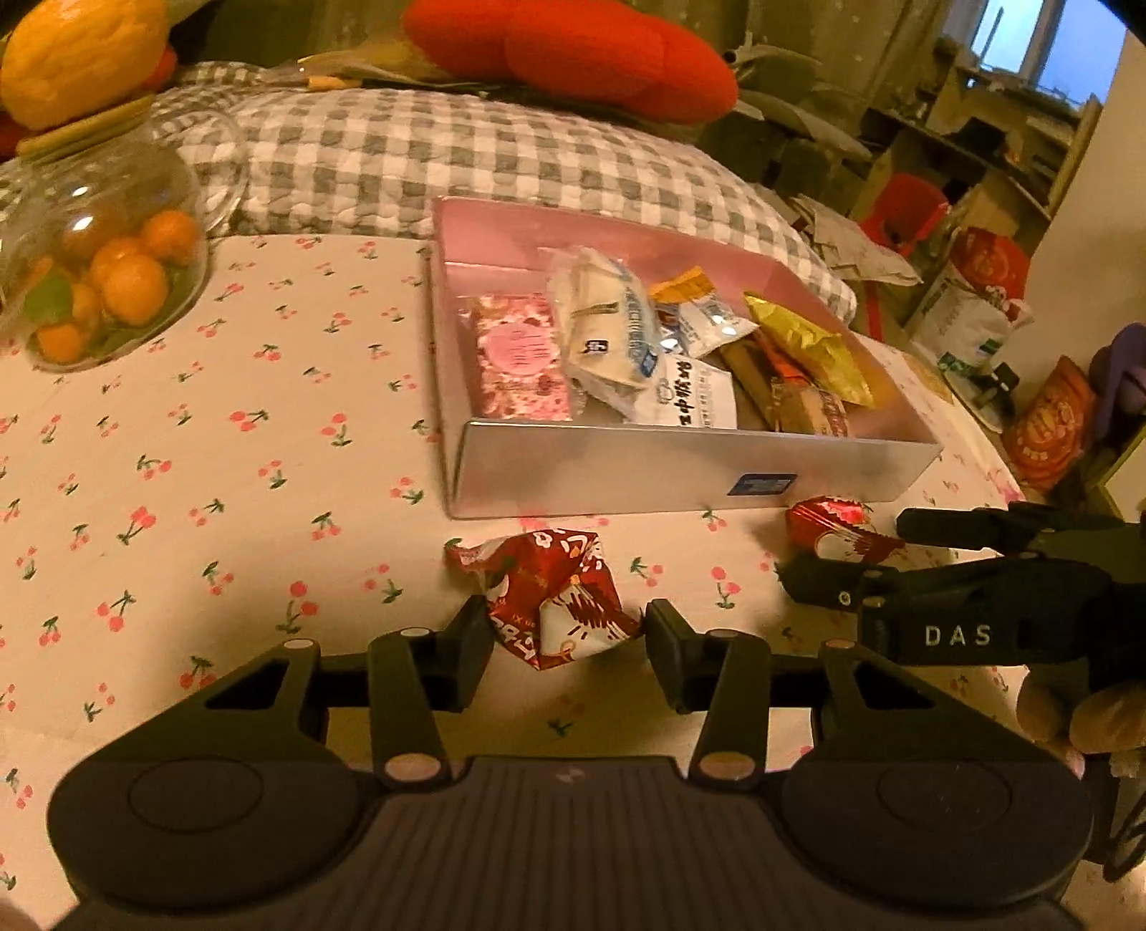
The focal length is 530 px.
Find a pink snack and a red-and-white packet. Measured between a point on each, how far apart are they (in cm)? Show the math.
Pink snack: pixel (519, 354), depth: about 20.6 cm
Red-and-white packet: pixel (546, 583), depth: about 14.5 cm
Difference across the image: about 8.0 cm
Depth difference = 20.6 - 14.5 = 6.1 cm
Straight-line distance = sqrt(difference across the image^2 + depth difference^2) = sqrt(8.0^2 + 6.1^2) = 10.1 cm
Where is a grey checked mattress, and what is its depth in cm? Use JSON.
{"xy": [364, 162], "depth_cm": 28.9}
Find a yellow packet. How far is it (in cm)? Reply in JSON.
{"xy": [821, 350], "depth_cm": 27.1}
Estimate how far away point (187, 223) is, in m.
0.21
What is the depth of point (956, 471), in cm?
32.6
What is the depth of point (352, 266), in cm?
28.5
